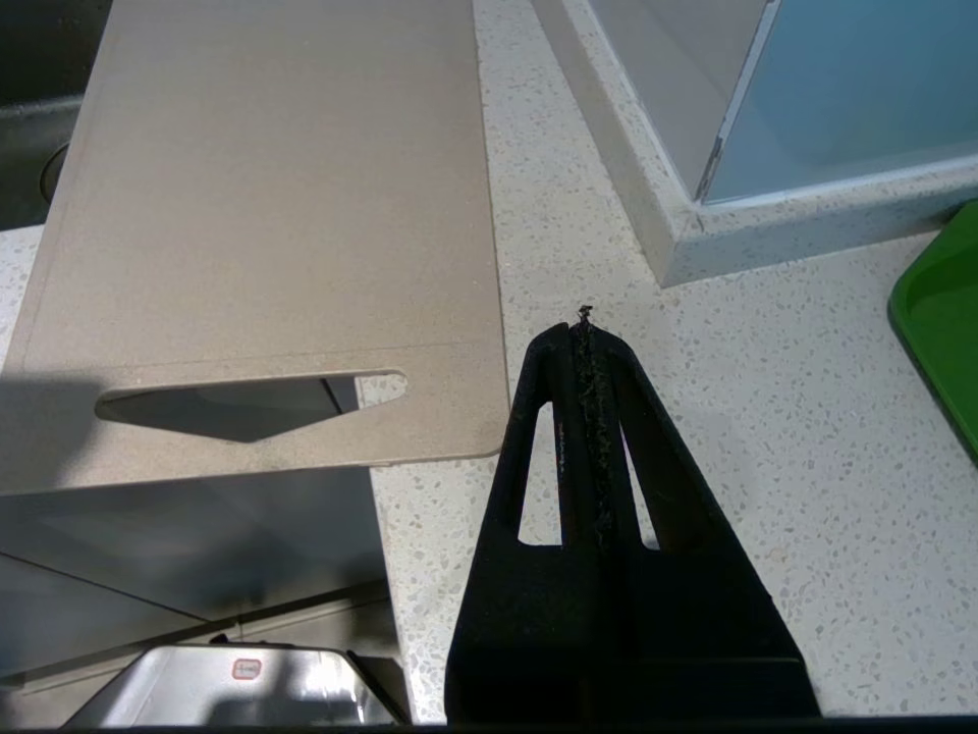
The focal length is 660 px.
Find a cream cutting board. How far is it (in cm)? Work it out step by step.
Location: (268, 204)
Endpoints: (37, 249), (491, 213)
Span in pixels = √((491 - 37)² + (249 - 213)²) = 455 px
Real span ≈ 25.6 cm
Distance = focal length × real span / span in pixels = 660 × 25.6 / 455 = 37.1 cm
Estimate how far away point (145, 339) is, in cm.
34.0
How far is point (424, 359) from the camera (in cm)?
33.8
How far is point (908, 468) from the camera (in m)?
0.32
